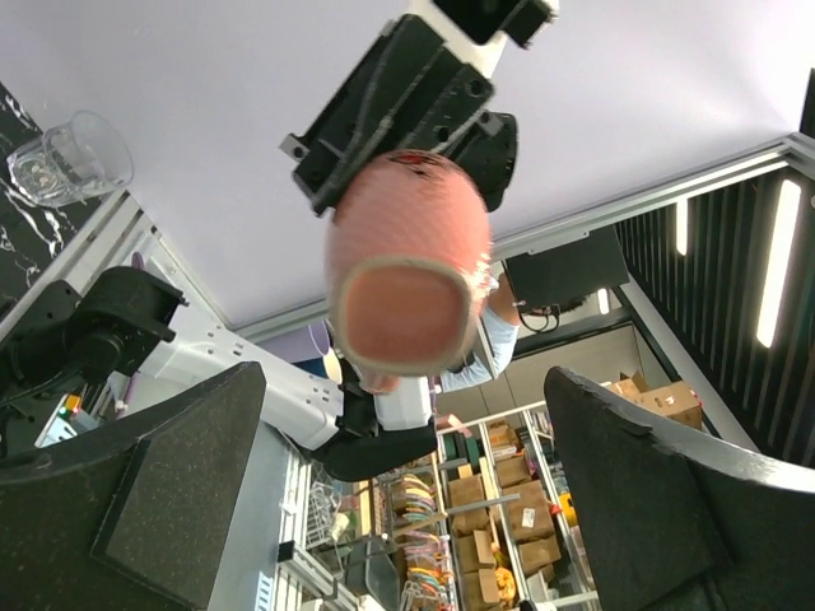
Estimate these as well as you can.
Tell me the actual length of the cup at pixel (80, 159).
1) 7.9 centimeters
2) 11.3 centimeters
2
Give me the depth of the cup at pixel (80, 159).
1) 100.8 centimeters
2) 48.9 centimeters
2
